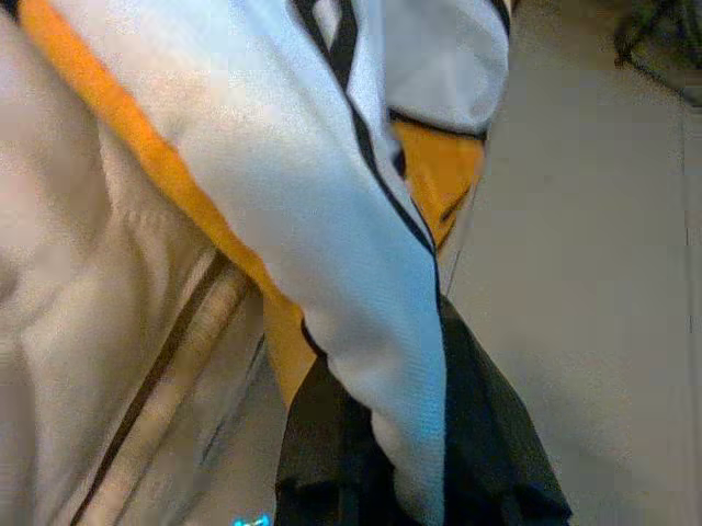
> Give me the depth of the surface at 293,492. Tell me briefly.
0.059 metres or so.
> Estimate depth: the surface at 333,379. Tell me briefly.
0.074 metres from the camera.
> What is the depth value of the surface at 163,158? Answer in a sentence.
The camera is 0.067 metres from the surface at 163,158.
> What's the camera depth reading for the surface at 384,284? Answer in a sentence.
The surface at 384,284 sits about 0.061 metres away.
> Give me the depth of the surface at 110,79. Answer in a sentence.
It's 0.065 metres away.
